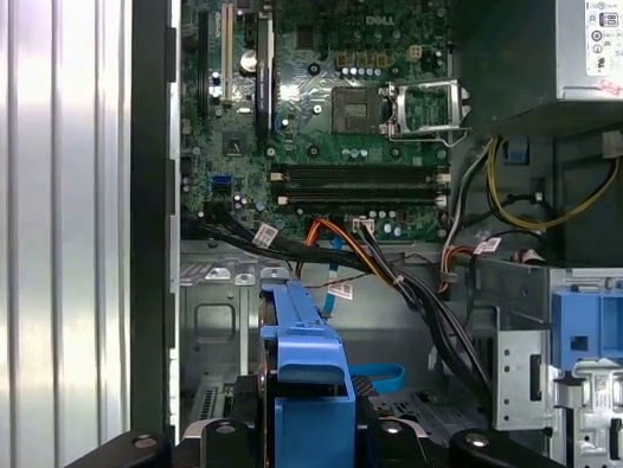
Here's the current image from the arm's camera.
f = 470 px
Q: need width of the processor socket @ 373,109
Roughly is fine.
A: About 4 centimeters
Q: At what distance from the camera does the white printed sticker @ 615,0 appear? Roughly is fine.
A: About 29 centimeters
